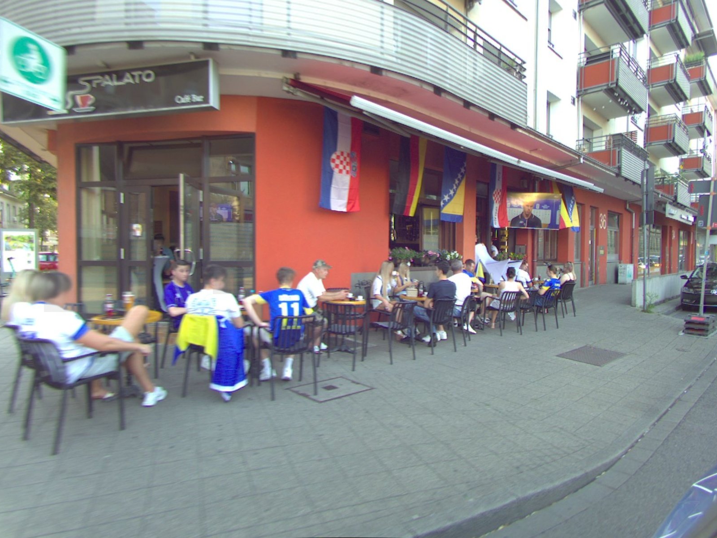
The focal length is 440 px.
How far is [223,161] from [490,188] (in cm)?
669

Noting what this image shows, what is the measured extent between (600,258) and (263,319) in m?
16.8

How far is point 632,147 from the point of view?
1497 cm

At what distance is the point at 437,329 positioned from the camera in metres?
7.08

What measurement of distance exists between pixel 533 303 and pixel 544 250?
6071 mm

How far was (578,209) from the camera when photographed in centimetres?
1640

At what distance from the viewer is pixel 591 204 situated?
1660 cm

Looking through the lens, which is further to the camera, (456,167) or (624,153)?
(624,153)

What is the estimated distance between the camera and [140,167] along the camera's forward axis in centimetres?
744

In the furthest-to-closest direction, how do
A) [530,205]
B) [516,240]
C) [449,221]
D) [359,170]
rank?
[516,240] → [530,205] → [449,221] → [359,170]

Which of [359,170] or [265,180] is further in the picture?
[359,170]

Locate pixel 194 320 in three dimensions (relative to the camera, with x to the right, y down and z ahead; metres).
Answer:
(-1.58, 0.47, 4.24)

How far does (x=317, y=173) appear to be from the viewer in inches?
289

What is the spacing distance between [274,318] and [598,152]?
14207mm

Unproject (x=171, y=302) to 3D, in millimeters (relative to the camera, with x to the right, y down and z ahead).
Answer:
(-2160, 376, 5108)

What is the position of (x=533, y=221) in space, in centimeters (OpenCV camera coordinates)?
(478, -126, 1229)

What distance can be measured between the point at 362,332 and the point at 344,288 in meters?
1.07

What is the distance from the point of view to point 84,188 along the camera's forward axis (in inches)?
309

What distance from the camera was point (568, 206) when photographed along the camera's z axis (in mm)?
15120

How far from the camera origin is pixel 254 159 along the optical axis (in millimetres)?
7034

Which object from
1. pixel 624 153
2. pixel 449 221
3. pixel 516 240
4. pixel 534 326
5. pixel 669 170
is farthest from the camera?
pixel 669 170

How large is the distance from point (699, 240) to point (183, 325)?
41.7 metres

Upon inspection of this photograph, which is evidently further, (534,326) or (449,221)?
(449,221)
